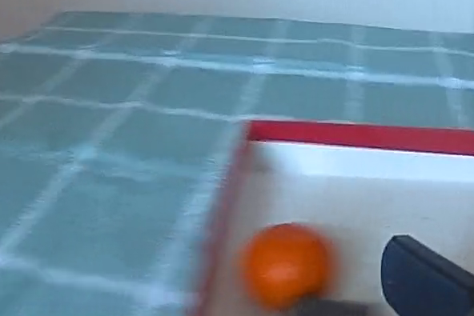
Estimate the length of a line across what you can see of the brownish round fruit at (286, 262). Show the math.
True size ≈ 3.9 cm
Opposite edges: (246, 281), (329, 244)
Apparent size = √((329 − 246)² + (281 − 244)²) = 91 px
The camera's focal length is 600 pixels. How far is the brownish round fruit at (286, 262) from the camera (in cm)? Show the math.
Depth = focal length × true size / apparent size = 600 × 3.9 / 91 = 25.7 cm
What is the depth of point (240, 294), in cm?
26.7
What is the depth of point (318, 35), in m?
0.65
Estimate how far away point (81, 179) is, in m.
0.38
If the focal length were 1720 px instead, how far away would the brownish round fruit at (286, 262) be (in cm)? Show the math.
Depth = focal length × true size / apparent size = 1720 × 3.9 / 91 = 73.7 cm
